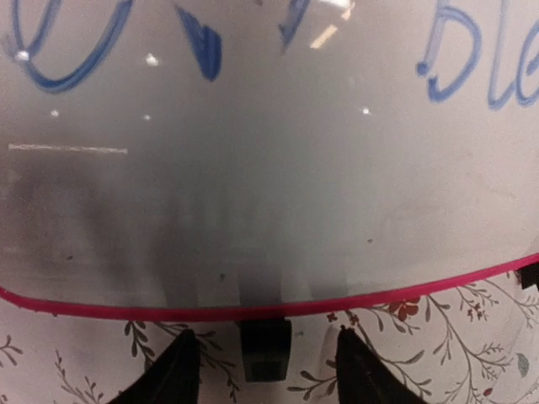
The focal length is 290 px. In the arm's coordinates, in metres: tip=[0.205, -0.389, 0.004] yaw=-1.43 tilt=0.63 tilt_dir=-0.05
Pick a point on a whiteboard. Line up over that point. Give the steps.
Whiteboard: at (229, 153)
Where the gripper would land: (267, 343)
Gap right in the picture ≈ -0.014 m
Gap up in the picture ≈ 0.051 m
Picture right, in the arm's axes = (cos(yaw), sin(yaw)) = (cos(-1.43), sin(-1.43)) = (0.140, -0.990)
Picture up, in the arm's axes = (-sin(yaw), cos(yaw)) = (0.990, 0.140)
Move = gap right × picture right + gap up × picture up = -0.014 × (0.140, -0.990) + 0.051 × (0.990, 0.140) = (0.049, 0.021) m
Target = tip + move = (0.205, -0.389) + (0.049, 0.021) = (0.254, -0.368) m
Length of the move = √(0.049² + 0.021²) = 0.053 m
Lined up before the move (within 0.02 m)? 0.053 ≥ 0.02, so no
